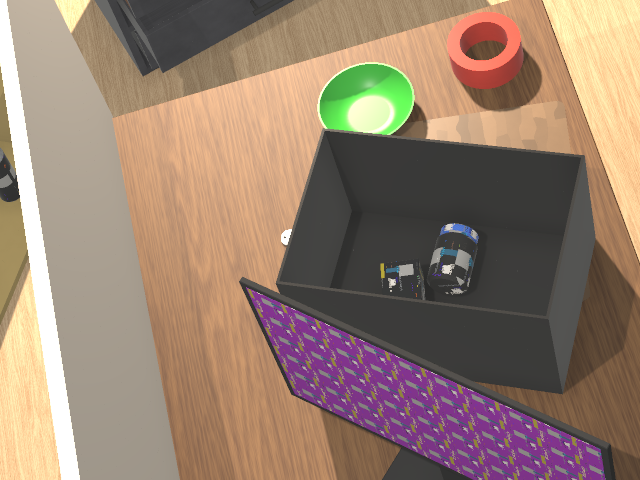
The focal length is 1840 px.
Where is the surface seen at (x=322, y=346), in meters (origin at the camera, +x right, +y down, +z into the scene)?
(0.003, 0.135, 2.331)

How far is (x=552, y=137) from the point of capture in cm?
282.4

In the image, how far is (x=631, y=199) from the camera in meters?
3.46

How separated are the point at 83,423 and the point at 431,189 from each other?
31.57 inches

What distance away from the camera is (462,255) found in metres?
2.68

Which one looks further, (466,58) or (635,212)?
(635,212)

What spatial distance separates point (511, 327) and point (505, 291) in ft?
0.79

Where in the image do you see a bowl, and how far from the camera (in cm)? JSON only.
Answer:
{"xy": [366, 99], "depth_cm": 292.6}

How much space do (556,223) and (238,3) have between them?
3.681 ft

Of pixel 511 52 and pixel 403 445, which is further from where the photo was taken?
pixel 511 52

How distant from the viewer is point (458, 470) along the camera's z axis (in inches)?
96.00

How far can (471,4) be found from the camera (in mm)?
3781

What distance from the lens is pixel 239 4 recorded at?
141.91 inches

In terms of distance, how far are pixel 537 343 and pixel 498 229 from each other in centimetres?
31.6

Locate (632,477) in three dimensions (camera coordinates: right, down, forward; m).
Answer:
(0.426, 0.324, 2.510)

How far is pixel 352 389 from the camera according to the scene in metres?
2.40

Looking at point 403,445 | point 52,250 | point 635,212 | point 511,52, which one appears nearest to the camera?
point 52,250

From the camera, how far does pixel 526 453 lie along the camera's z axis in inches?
88.32
